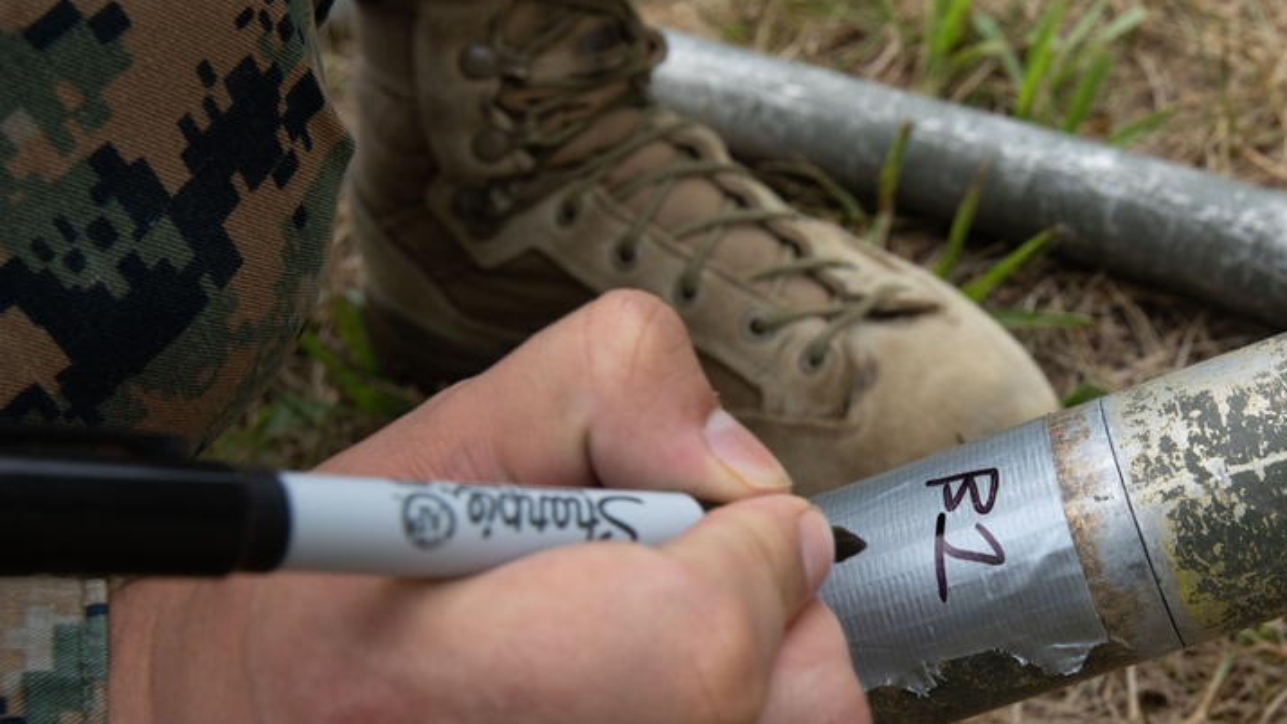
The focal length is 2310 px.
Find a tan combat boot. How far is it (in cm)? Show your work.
Position in the image: (632, 208)
Opposite edges: (357, 62), (999, 429)
Size in the image = √((999 − 357)² + (429 − 62)²) = 739 px
Real size ≈ 19.3 cm
Distance = focal length × real size / size in the image = 2310 × 19.3 / 739 = 60.3 cm
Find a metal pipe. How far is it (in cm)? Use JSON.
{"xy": [1057, 190], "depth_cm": 67.3}
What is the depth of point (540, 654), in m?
0.346
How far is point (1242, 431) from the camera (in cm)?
41.0
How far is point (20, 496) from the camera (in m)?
0.322
